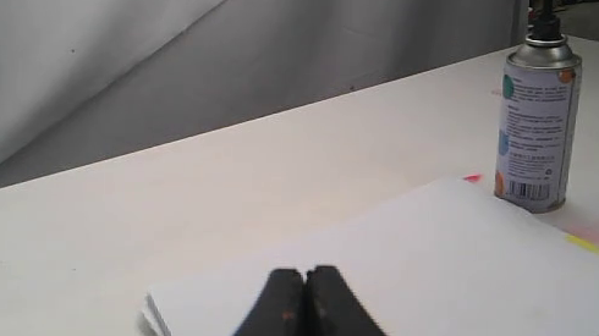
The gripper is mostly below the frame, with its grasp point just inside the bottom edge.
The approach depth from the fingertips to the paper near [424, 292] is about 27.5 centimetres.
To be in line with the can near [537, 126], the fingertips should slide 19.4 centimetres to the right.
In the gripper's forward direction, the gap from the tips to the can near [537, 126] measures 37.9 centimetres.
With respect to the fingers, the paper near [424, 292] is located on the right.
